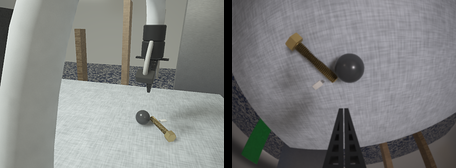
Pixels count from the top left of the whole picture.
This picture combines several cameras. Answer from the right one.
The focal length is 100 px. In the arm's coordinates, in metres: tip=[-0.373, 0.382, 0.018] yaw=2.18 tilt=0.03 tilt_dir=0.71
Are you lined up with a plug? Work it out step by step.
Plug: pixel (318, 84)
Going straight down, the gripper lands at: (343, 75)
Error right in the picture ≈ -0.058 m
Error up in the picture ≈ -0.046 m
Picture right, in the arm's axes = (cos(yaw), sin(yaw)) = (cos(2.18), sin(2.18)) = (-0.572, 0.820)
Picture up, in the arm's axes = (-sin(yaw), cos(yaw)) = (-0.820, -0.572)
Move = error right * picture right + error up * picture up = -0.058 * (-0.572, 0.820) + (-0.046) * (-0.820, -0.572) = (0.071, -0.021) m
New position = tip + move = (-0.373, 0.382) + (0.071, -0.021) = (-0.302, 0.361) m
Distance to move = sqrt(0.071^2 + (-0.021)^2) = 0.074 m
Lined up (within 0.02 m)? 0.074 >= 0.02, so no
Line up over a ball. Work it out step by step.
Ball: pixel (349, 68)
Going straight down, the gripper lands at: (343, 75)
Error right in the picture ≈ 0.011 m
Error up in the picture ≈ 0.013 m
Picture right, in the arm's axes = (cos(yaw), sin(yaw)) = (cos(2.18), sin(2.18)) = (-0.572, 0.820)
Picture up, in the arm's axes = (-sin(yaw), cos(yaw)) = (-0.820, -0.572)
Move = error right * picture right + error up * picture up = 0.011 * (-0.572, 0.820) + 0.013 * (-0.820, -0.572) = (-0.017, 0.002) m
New position = tip + move = (-0.373, 0.382) + (-0.017, 0.002) = (-0.390, 0.384) m
Distance to move = sqrt((-0.017)^2 + 0.002^2) = 0.017 m
Already lined up (within 0.02 m)? 0.017 < 0.02, so yes
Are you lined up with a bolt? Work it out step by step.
Bolt: pixel (301, 48)
Going straight down, the gripper lands at: (343, 75)
Error right in the picture ≈ -0.078 m
Error up in the picture ≈ 0.044 m
Picture right, in the arm's axes = (cos(yaw), sin(yaw)) = (cos(2.18), sin(2.18)) = (-0.572, 0.820)
Picture up, in the arm's axes = (-sin(yaw), cos(yaw)) = (-0.820, -0.572)
Move = error right * picture right + error up * picture up = -0.078 * (-0.572, 0.820) + 0.044 * (-0.820, -0.572) = (0.009, -0.089) m
New position = tip + move = (-0.373, 0.382) + (0.009, -0.089) = (-0.364, 0.293) m
Distance to move = sqrt(0.009^2 + (-0.089)^2) = 0.089 m
Lined up (within 0.02 m)? 0.089 >= 0.02, so no
